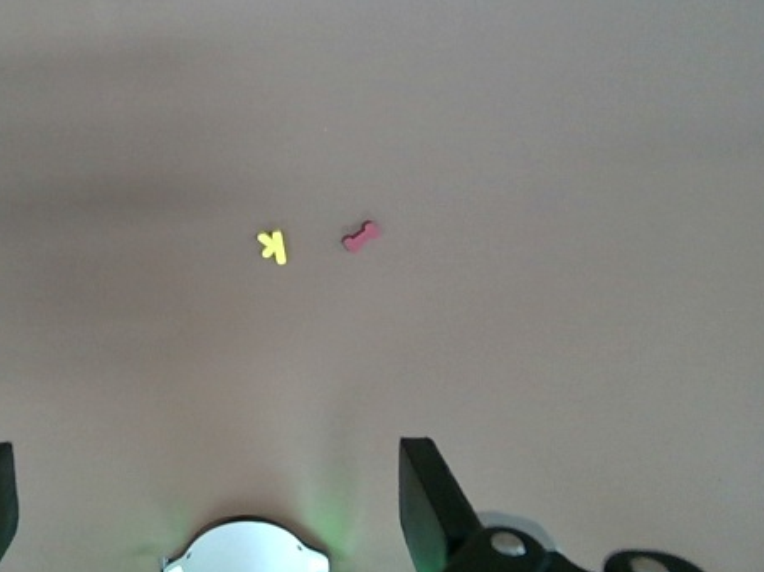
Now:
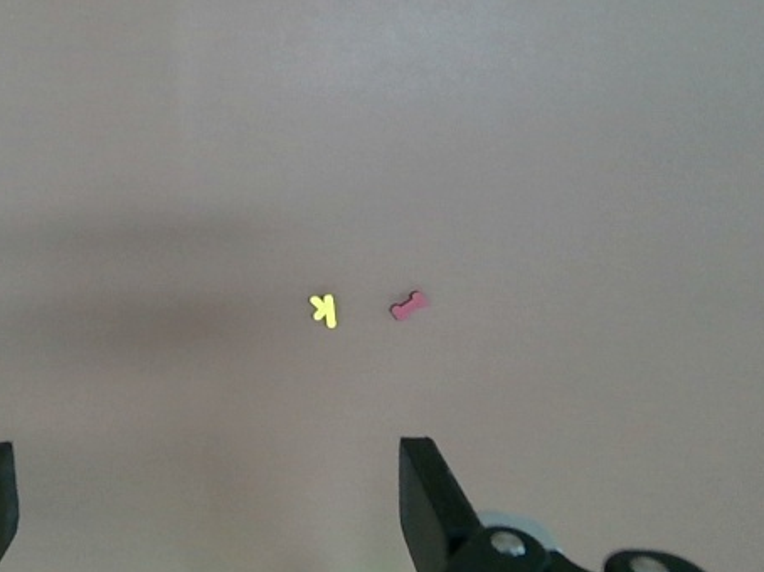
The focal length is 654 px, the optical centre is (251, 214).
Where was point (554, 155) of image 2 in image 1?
[515, 70]
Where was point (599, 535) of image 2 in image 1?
[545, 434]
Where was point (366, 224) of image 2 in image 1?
[314, 155]
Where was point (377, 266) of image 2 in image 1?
[328, 198]
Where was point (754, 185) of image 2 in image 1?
[718, 93]
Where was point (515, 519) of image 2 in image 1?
[467, 426]
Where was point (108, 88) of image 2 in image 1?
[10, 16]
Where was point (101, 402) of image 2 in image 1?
[46, 354]
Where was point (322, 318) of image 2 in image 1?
[271, 255]
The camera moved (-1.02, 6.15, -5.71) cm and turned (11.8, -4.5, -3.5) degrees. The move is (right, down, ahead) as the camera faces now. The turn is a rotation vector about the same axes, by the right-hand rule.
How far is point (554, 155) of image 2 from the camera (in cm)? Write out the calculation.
Same point in image 1: (515, 70)
Lens distortion: small
With the camera's turn undone = (515, 70) rotated by (-11.8, 4.5, 3.5) degrees = (575, 222)
Shift in y = 222 − 155 = 67 px
Pixels from centre = 222 − 214 = 8 px
Depth = (focal length × move down − pixels from centre × move ahead) ÷ shift = (654 × 6.15 − 8 × (-5.71)) ÷ 67 = (4022.1 − (-45.68)) ÷ 67 = 4067.78 ÷ 67 = 60.7 cm
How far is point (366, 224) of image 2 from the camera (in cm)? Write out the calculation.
Same point in image 1: (314, 155)
Lens distortion: small
With the camera's turn undone = (314, 155) rotated by (-11.8, 4.5, 3.5) degrees = (366, 296)
Shift in y = 296 − 224 = 72 px
Pixels from centre = 296 − 214 = 82 px
Depth = (focal length × move down − pixels from centre × move ahead) ÷ shift = (654 × 6.15 − 82 × (-5.71)) ÷ 72 = (4022.1 − (-468.22)) ÷ 72 = 4490.32 ÷ 72 = 62.4 cm
